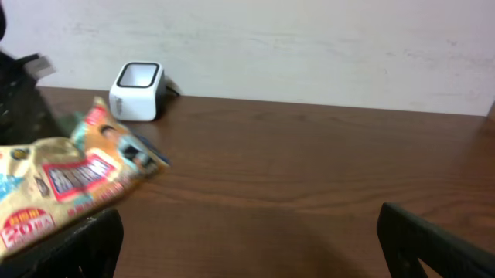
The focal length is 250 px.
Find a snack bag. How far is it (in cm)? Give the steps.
Location: (66, 174)
Opposite edges: (44, 139), (83, 213)
Apparent size = √((83 − 44)² + (213 − 139)²) = 84 px
Real size ≈ 9.5 cm
Distance = focal length × real size / apparent size = 250 × 9.5 / 84 = 28.3 cm
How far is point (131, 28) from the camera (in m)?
0.54
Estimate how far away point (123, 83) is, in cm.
48.0
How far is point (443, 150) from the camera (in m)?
0.44
